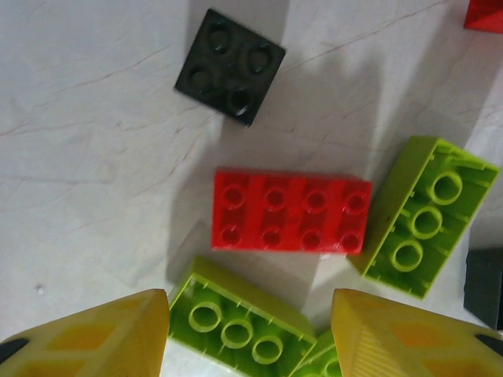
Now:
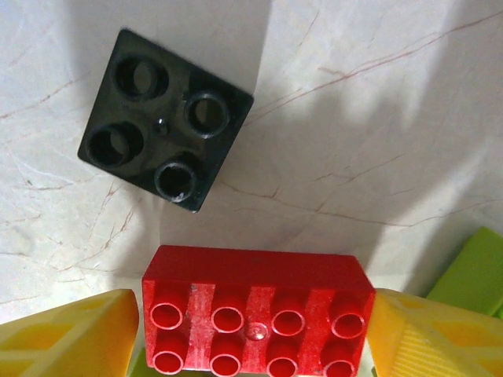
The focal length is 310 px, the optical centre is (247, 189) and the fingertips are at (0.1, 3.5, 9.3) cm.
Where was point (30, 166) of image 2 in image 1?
[120, 113]
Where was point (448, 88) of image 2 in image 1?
[401, 54]
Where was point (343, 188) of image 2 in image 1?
[339, 124]
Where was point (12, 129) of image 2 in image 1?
[111, 85]
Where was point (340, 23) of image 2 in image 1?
[332, 13]
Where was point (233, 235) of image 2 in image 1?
[266, 160]
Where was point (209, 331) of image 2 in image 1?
[260, 212]
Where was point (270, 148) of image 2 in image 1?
[291, 96]
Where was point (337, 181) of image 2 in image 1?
[335, 119]
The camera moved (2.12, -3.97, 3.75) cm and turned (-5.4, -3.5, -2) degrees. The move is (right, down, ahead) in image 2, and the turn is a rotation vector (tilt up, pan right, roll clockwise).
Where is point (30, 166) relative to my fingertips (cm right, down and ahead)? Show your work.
Same point in image 1: (120, 113)
Lens distortion: small
With the camera's turn undone = (120, 113) rotated by (5.4, 3.5, 2) degrees = (142, 79)
Shift in x = 142 − 30 = 112 px
Pixels from centre = 142 − 247 = -105 px
Depth = (focal length × move right − pixels from centre × move ahead) ÷ shift = (310 × 2.12 − (-105) × 3.75) ÷ 112 = (657.2 − (-393.75)) ÷ 112 = 1050.95 ÷ 112 = 9.4 cm
Right of the camera = (x − centre x) × depth ÷ focal length = (30 − 247) × 9.4 ÷ 310 = -6.6 cm
Down from the camera = (y − centre y) × depth ÷ focal length = (166 − 189) × 9.4 ÷ 310 = -0.7 cm
From the fingertips = (right, down, depth) − fingertips = (-6.6, -0.7, 9.4) − (0.1, 3.5, 9.3) = (-6.7, -4.2, 0.1) cm
Would the fingertips close on that exact spot? no
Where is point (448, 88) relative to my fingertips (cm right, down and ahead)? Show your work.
Same point in image 1: (401, 54)
Lens distortion: small
With the camera's turn undone = (401, 54) rotated by (5.4, 3.5, 2) degrees = (439, 19)
Shift in y = 19 − 88 = -69 px
Pixels from centre = 19 − 189 = -170 px
Depth = (focal length × move down − pixels from centre × move ahead) ÷ shift = (310 × (-3.97) − (-170) × 3.75) ÷ (-69) = (-1230.7 − (-637.5)) ÷ (-69) = -593.2 ÷ (-69) = 8.6 cm
Right of the camera = (x − centre x) × depth ÷ focal length = (448 − 247) × 8.6 ÷ 310 = 5.6 cm
Down from the camera = (y − centre y) × depth ÷ focal length = (88 − 189) × 8.6 ÷ 310 = -2.8 cm
From the fingertips = (right, down, depth) − fingertips = (5.6, -2.8, 8.6) − (0.1, 3.5, 9.3) = (5.5, -6.3, -0.7) cm
Would the fingertips close on that exact spot? no
